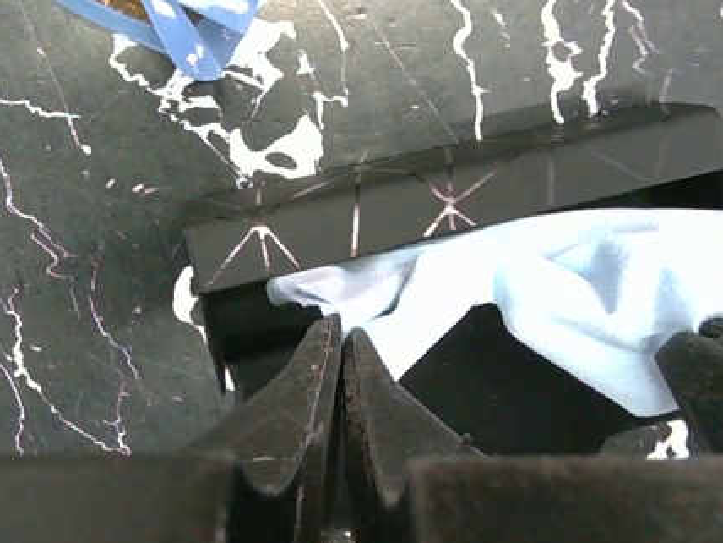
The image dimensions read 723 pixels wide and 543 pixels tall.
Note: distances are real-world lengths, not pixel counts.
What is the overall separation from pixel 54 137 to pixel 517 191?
13.1 centimetres

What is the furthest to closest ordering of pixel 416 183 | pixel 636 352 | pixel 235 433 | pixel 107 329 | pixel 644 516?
1. pixel 107 329
2. pixel 416 183
3. pixel 636 352
4. pixel 235 433
5. pixel 644 516

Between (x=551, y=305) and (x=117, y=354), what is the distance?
0.134m

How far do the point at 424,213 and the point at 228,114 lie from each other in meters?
0.065

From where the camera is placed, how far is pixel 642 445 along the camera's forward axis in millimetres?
267

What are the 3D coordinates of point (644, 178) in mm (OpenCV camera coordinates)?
(82, -27, 192)

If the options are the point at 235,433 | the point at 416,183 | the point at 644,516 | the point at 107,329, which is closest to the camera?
the point at 644,516

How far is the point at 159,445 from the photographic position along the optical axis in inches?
8.77

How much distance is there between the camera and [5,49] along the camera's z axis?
0.571ft

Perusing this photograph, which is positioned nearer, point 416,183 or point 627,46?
point 416,183

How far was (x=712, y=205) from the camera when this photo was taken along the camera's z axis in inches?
8.11

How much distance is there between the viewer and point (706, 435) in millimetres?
146

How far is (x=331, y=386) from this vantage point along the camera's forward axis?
0.104 metres

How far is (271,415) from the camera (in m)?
0.090

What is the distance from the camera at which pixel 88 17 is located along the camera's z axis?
0.174 meters

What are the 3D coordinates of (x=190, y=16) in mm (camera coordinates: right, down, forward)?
(-45, -67, 169)

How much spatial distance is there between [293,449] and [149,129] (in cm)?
13.8

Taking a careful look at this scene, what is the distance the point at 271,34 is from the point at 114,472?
173 millimetres

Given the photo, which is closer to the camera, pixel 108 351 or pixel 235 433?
pixel 235 433

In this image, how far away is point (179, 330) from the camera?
0.211m

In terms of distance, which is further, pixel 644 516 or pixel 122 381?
pixel 122 381

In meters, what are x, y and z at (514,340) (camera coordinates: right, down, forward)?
(0.053, 0.024, 0.230)

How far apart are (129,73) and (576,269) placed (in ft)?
0.431
